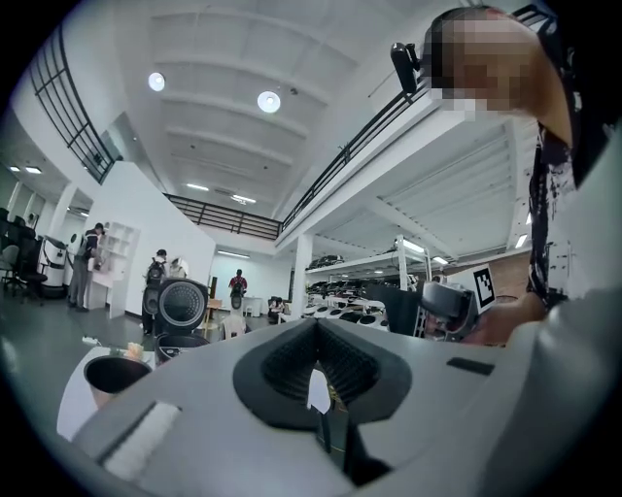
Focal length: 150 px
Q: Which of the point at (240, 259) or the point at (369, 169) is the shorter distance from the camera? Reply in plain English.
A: The closer one is the point at (369, 169).
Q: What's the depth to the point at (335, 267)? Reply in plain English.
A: Close to 2.1 m.
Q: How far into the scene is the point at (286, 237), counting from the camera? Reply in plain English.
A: Close to 4.3 m.
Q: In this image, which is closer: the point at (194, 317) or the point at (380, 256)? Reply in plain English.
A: The closer one is the point at (194, 317).
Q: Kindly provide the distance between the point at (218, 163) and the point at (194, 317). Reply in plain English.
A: It's about 7.4 m.
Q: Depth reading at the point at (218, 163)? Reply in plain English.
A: About 5.5 m from the camera.
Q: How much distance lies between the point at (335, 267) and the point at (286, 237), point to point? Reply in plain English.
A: Close to 2.5 m.
